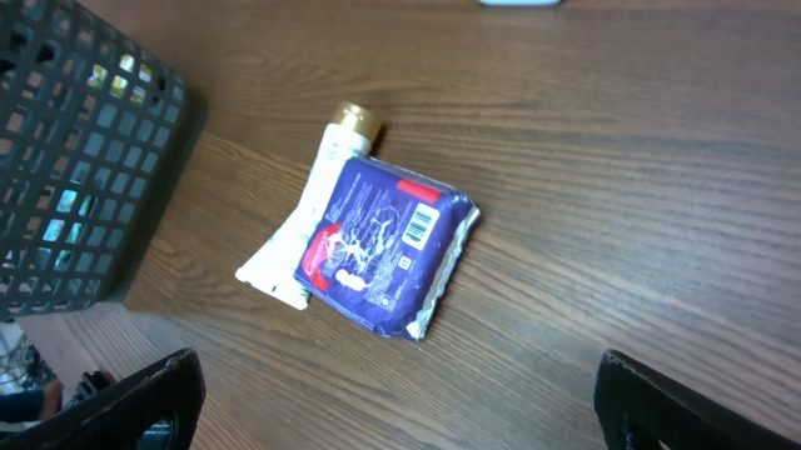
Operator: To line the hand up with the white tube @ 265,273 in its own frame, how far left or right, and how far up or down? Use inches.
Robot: left: 5.2 / down: 5.6
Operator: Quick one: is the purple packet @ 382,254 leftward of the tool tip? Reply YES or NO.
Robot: YES
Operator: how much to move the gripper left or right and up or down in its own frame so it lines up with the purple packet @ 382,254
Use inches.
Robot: left: 0.5 / down: 3.4
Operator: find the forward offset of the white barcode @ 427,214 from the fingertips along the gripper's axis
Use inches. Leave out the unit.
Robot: 8.6
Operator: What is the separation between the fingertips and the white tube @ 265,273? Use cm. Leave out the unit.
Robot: 33.7
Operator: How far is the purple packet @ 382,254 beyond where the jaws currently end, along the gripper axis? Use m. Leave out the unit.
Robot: 0.214
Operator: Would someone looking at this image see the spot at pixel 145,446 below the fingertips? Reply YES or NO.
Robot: YES
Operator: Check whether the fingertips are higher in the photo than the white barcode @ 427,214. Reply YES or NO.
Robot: NO
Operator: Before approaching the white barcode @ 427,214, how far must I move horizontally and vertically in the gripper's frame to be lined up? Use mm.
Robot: right: 22 / down: 54
